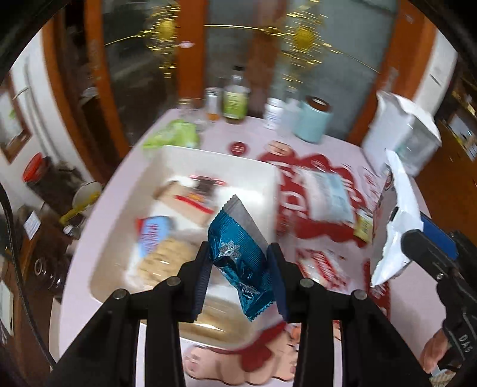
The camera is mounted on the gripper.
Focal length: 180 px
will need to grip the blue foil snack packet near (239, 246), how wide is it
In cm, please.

~3.7 centimetres.

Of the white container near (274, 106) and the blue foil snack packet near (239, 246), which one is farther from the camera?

The white container.

